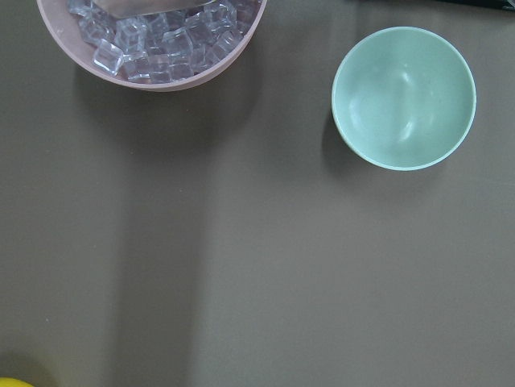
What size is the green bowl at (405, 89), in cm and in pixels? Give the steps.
True size ≈ 13.5 cm
Edges: (331, 98), (475, 98)
Size in pixels = 475 - 331 = 144 px
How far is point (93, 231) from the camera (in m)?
0.404
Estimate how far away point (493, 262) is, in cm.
40.7
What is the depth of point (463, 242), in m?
0.407
